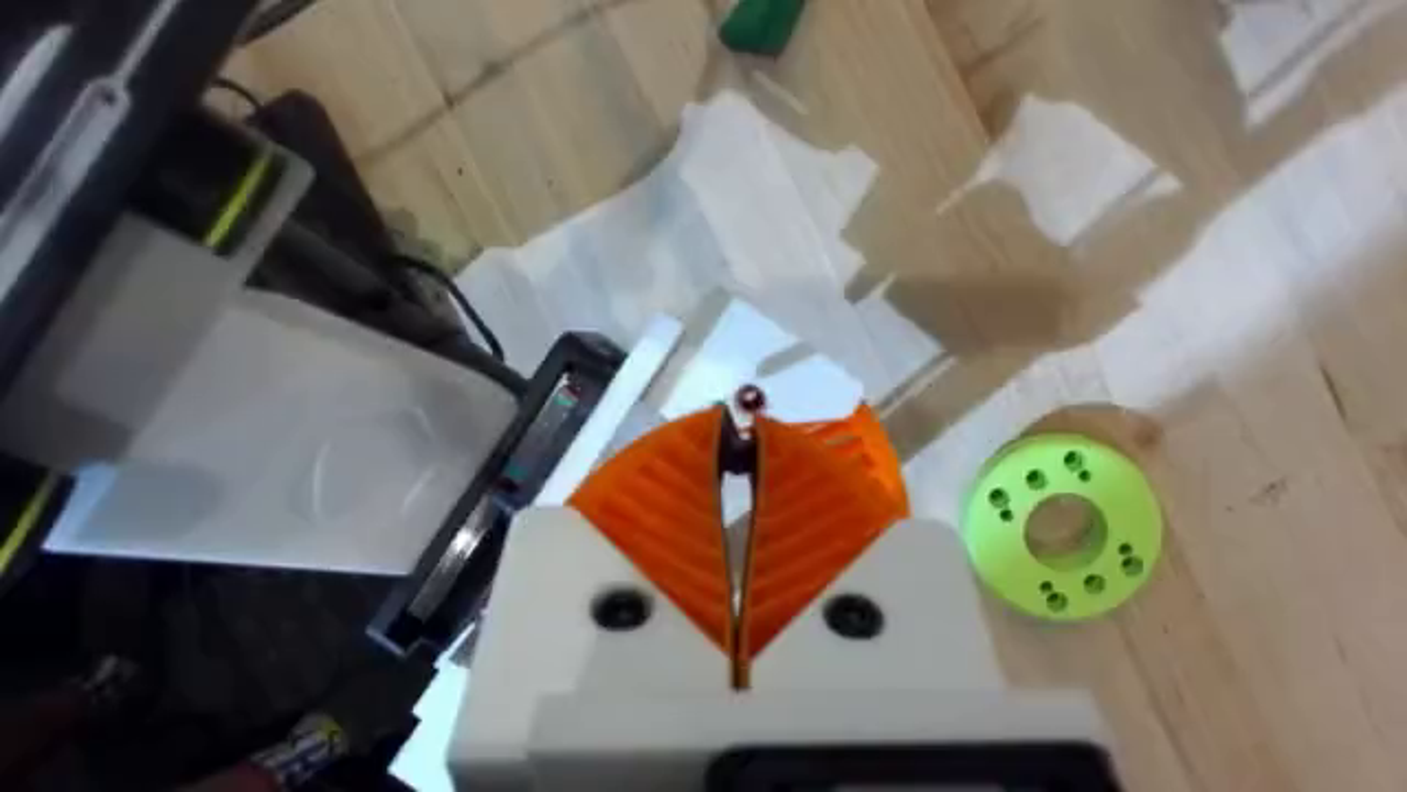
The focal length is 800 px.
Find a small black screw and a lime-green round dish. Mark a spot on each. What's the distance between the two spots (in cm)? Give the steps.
Small black screw: pixel (851, 612), depth ≈ 11.6 cm
Lime-green round dish: pixel (1071, 584), depth ≈ 38.1 cm
Difference in the image plane ≈ 16.2 cm
Depth difference = 38.1 - 11.6 = 26.5 cm
Total distance = sqrt(difference in the image plane^2 + depth difference^2) = sqrt(16.2^2 + 26.5^2) = 31.1 cm
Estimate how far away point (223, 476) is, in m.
0.172
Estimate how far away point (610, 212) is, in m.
0.407
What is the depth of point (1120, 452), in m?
0.391
